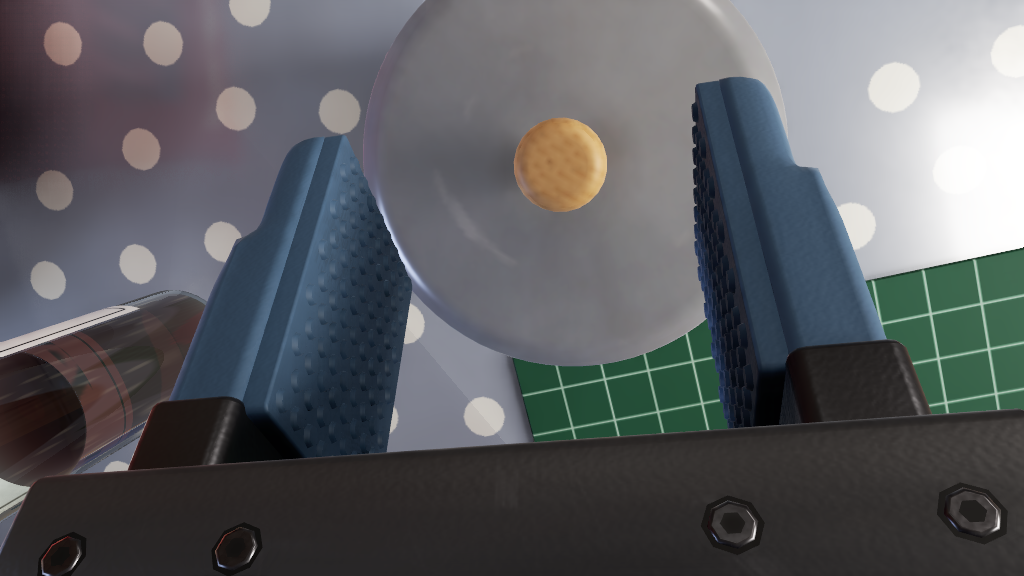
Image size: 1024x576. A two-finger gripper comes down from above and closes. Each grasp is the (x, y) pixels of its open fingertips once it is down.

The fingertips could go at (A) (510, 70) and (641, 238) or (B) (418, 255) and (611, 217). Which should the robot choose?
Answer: A

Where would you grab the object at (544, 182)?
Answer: [[541, 73], [588, 250]]

